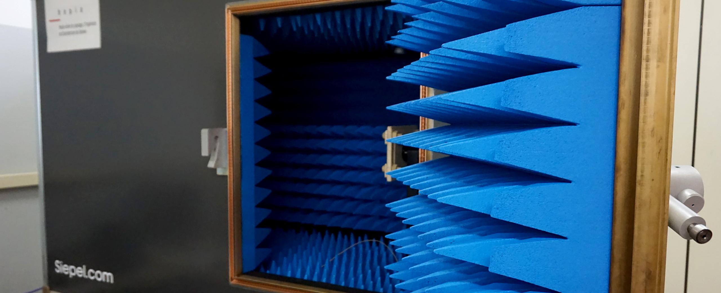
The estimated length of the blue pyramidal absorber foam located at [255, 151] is 0.60m.
